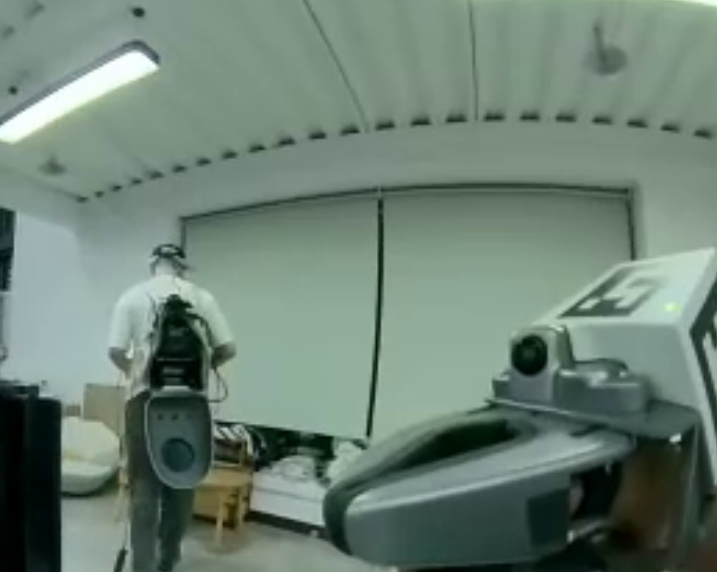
Would you say the spot at pixel (226, 440) sits under 500 centimetres away from the camera? Yes or no?
Yes.

Report the depth value at the spot at pixel (101, 340).
Approximately 342 centimetres.

Say the depth of the spot at pixel (259, 276).
Approximately 353 centimetres.

The spot at pixel (73, 209) is how far from the camera?
Approximately 365 centimetres.

What's the camera depth reading for the spot at pixel (393, 331)?
Approximately 334 centimetres.

Between the spot at pixel (73, 209) and the spot at pixel (106, 470), what's the distance?
Approximately 265 centimetres.

So how much further back is the spot at pixel (295, 273) than the spot at pixel (106, 470), then?
Approximately 91 centimetres.

